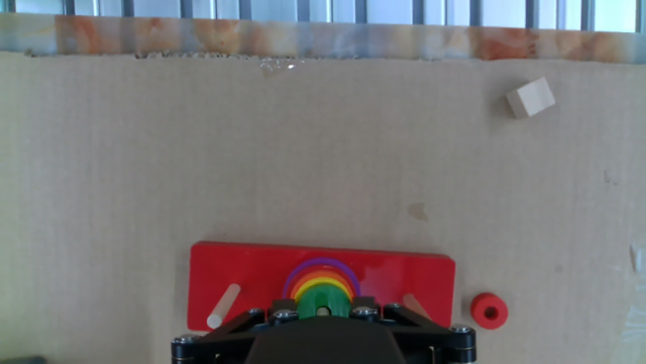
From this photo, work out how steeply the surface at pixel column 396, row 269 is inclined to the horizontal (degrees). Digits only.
23
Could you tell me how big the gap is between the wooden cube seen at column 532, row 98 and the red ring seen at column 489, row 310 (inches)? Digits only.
4.8
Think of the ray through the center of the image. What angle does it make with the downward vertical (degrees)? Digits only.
2
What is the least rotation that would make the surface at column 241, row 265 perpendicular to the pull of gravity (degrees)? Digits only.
20
